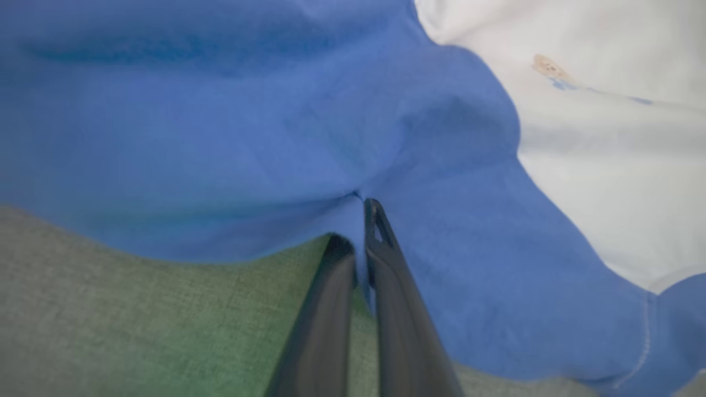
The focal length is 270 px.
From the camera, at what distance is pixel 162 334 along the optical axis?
80 millimetres

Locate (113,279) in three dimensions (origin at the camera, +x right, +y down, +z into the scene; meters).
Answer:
(-0.074, 0.028, 0.080)

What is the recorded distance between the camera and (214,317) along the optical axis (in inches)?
3.30

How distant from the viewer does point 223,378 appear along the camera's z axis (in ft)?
0.266

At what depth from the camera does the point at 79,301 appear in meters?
0.077

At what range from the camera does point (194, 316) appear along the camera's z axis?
3.27 inches

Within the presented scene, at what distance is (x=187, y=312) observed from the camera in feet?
0.272

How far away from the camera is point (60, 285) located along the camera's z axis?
7.6 centimetres

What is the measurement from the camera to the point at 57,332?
2.90 inches

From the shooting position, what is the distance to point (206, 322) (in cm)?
8.4

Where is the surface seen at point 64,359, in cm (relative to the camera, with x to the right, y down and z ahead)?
(-8.4, 5.0, 7.2)
